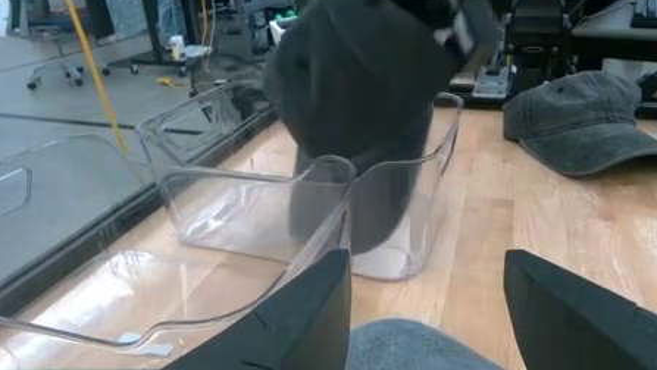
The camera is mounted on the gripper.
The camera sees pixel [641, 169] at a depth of 0.503 m.
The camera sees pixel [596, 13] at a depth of 1.067 m.
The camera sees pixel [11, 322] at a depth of 0.348 m.
